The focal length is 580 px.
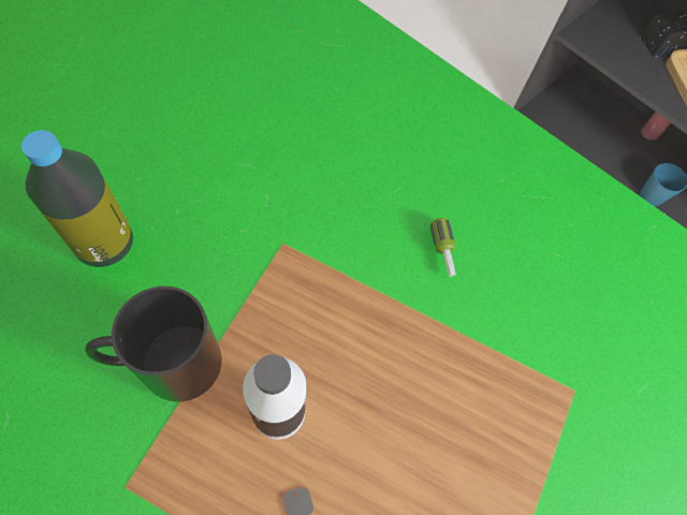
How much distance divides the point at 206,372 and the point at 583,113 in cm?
154.7

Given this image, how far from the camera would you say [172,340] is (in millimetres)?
636

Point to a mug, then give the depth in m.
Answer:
[163, 343], 0.634 m

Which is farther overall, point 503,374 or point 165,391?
point 503,374

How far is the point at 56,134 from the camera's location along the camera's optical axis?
0.748 meters

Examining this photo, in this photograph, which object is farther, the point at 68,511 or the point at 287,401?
the point at 68,511

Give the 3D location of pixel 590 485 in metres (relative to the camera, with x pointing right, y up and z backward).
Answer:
(0.259, -0.239, -0.607)

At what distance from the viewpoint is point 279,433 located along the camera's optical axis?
57.2cm

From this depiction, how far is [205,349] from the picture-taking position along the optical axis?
539 millimetres

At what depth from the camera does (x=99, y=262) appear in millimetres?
662

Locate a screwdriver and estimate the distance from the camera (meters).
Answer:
(443,241), 0.693 meters

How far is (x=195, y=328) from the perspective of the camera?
25.35 inches

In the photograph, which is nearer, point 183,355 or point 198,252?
point 183,355

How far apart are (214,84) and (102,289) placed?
0.324 meters

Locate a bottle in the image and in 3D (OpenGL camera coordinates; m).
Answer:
[276,396], at (-0.055, -0.115, -0.478)

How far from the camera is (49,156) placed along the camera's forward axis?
51.6 centimetres

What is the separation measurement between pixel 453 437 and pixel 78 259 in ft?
1.532

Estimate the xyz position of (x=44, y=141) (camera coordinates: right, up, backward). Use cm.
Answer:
(-26.8, 10.5, -52.0)

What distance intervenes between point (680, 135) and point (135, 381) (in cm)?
171.1

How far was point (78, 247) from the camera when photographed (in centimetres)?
62.7
